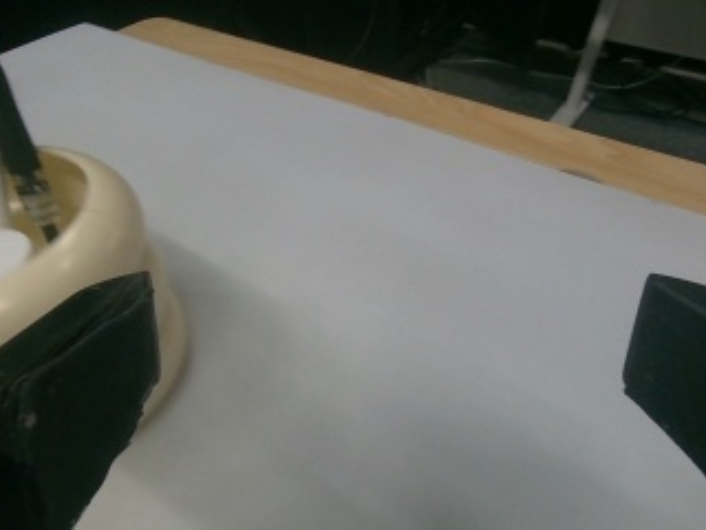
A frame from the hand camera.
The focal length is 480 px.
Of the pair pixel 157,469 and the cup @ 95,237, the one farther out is pixel 157,469.
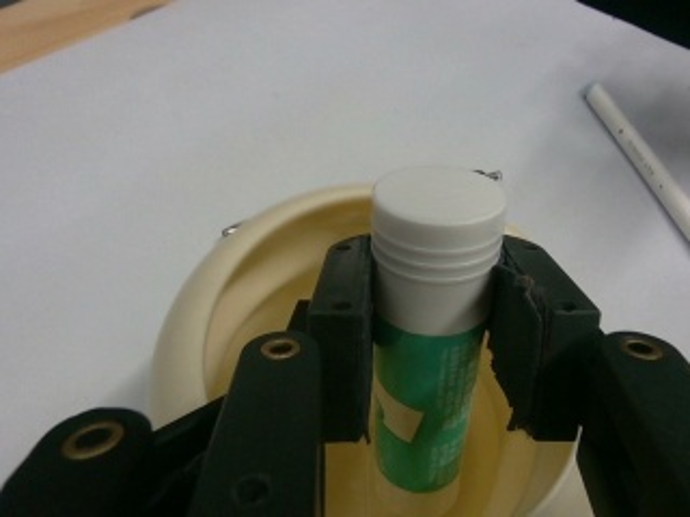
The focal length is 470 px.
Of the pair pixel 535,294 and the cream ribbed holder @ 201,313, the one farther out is the cream ribbed holder @ 201,313.
